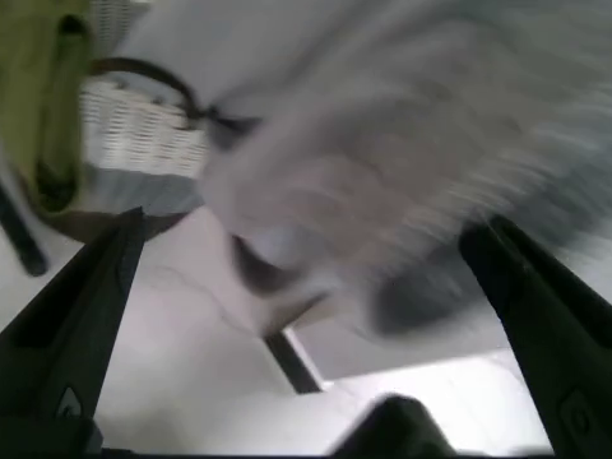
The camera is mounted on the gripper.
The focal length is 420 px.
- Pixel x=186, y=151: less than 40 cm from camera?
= no
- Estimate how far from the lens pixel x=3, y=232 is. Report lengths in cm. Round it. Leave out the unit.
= 69
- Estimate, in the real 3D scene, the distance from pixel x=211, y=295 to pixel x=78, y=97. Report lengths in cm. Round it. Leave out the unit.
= 55
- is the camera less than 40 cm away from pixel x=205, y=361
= no
